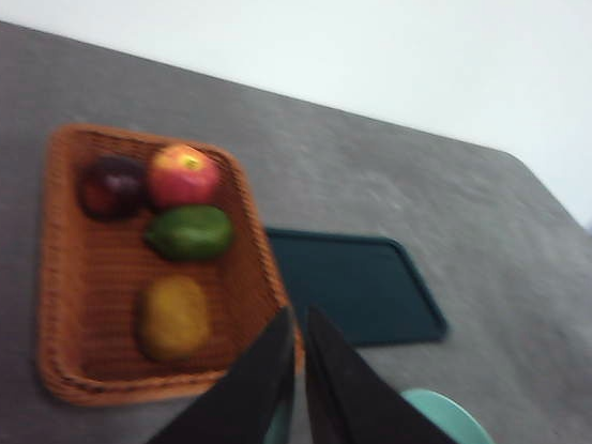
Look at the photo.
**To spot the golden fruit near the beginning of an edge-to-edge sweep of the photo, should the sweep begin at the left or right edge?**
left

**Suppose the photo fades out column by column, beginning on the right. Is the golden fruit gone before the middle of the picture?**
no

